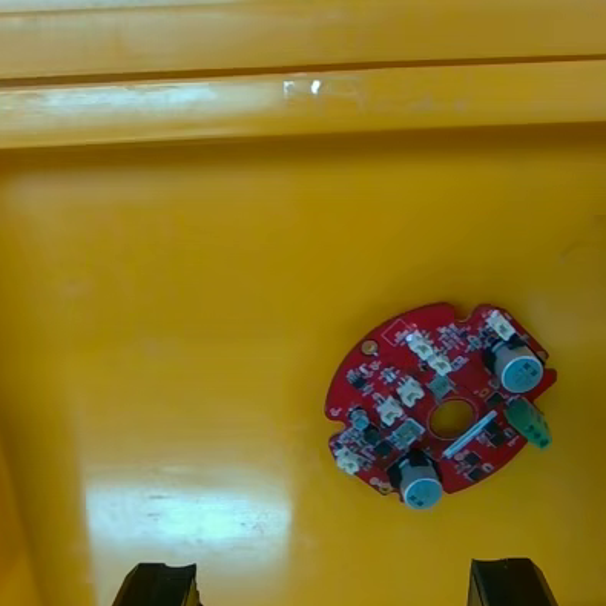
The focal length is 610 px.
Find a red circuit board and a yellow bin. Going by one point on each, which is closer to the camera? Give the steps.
Red circuit board: at (379, 376), depth ≈ 23.2 cm
Yellow bin: at (214, 120), depth ≈ 15.5 cm
Compare the depths: 15.5 < 23.2
Answer: yellow bin
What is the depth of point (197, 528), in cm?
26.8
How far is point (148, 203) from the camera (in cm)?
22.2
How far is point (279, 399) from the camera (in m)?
0.25
